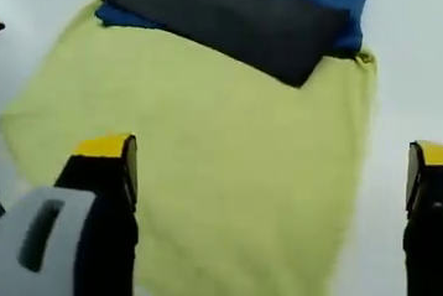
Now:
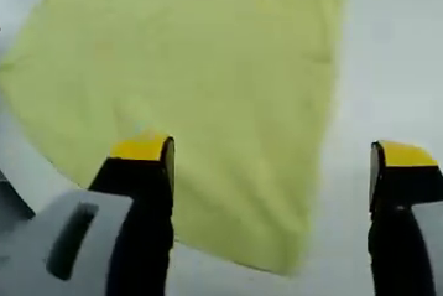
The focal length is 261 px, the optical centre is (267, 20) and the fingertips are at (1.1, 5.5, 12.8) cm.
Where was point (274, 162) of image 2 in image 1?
[290, 259]
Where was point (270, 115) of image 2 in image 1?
[290, 221]
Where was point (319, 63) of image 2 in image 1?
[344, 172]
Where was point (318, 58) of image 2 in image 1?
[343, 166]
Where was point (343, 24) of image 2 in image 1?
[372, 126]
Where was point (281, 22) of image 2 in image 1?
[307, 123]
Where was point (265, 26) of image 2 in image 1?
[289, 127]
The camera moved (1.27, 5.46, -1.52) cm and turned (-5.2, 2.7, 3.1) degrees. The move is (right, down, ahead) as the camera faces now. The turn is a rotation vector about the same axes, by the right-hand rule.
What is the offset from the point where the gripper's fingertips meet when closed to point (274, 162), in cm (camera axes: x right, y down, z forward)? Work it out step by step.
In image 1: (290, 259)
Lens distortion: too large to triangulate
Depth ≈ 13.4 cm
Right of the camera ≈ 0.4 cm
Down from the camera ≈ 8.2 cm
From the fingertips = (right, down, depth) - fingertips = (0.4, 8.2, 13.4) - (1.1, 5.5, 12.8) = (-0.7, 2.7, 0.6) cm
Would the fingertips close on that exact spot? no
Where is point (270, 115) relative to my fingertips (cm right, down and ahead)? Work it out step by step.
In image 1: (290, 221)
Lens distortion: too large to triangulate
Depth ≈ 15.4 cm
Right of the camera ≈ 0.2 cm
Down from the camera ≈ 5.9 cm
From the fingertips = (right, down, depth) - fingertips = (0.2, 5.9, 15.4) - (1.1, 5.5, 12.8) = (-0.9, 0.4, 2.6) cm
Would the fingertips close on that exact spot? no
